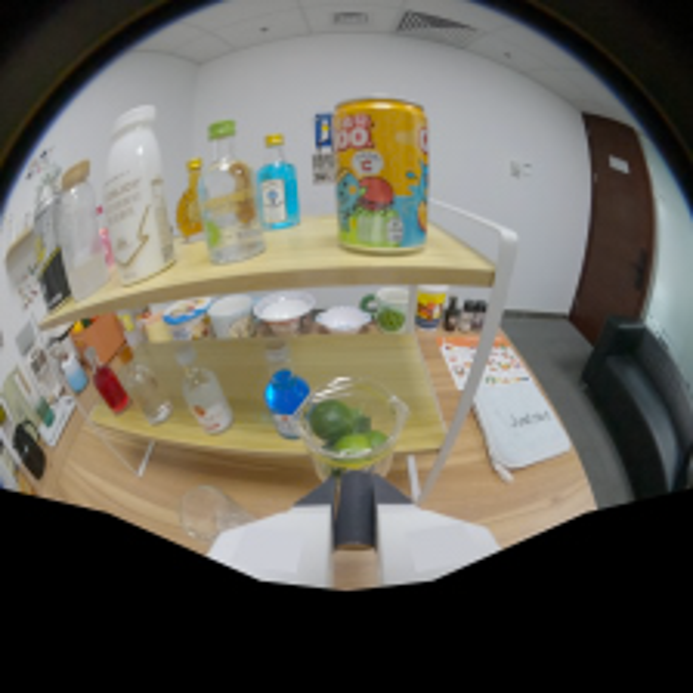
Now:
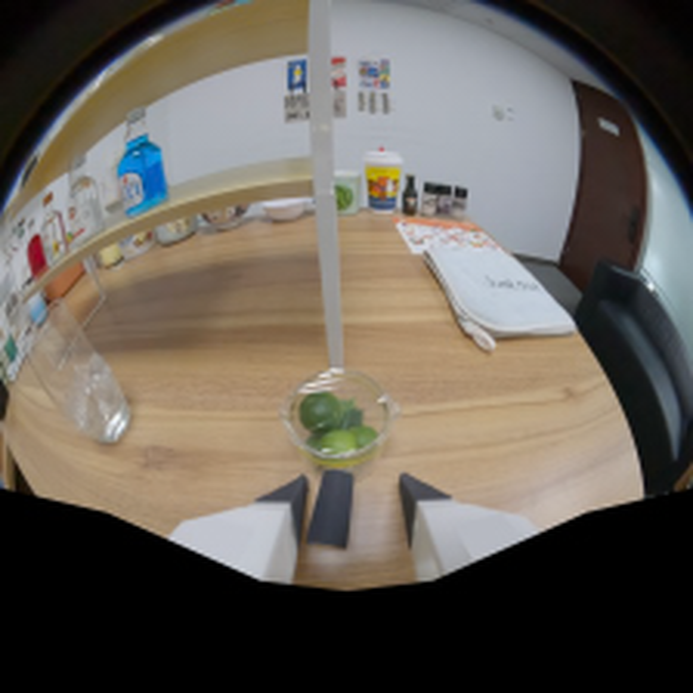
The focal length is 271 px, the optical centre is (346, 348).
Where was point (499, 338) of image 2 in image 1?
[515, 471]
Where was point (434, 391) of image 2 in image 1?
[473, 514]
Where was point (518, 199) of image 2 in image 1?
[532, 258]
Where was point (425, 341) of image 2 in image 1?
[469, 479]
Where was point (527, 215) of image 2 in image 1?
[541, 273]
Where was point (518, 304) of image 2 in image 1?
[531, 440]
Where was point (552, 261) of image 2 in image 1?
[563, 314]
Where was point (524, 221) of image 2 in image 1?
[538, 279]
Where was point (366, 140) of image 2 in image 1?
hidden
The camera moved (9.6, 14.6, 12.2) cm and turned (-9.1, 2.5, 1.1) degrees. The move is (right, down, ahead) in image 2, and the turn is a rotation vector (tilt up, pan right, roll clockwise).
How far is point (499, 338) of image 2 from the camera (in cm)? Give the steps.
Match in image 1: (515, 471)
Lens distortion: too large to triangulate
Depth by eye ~ 26.4 cm
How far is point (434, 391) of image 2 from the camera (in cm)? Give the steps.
Match in image 1: (473, 514)
Lens distortion: too large to triangulate
Depth by eye ~ 21.9 cm
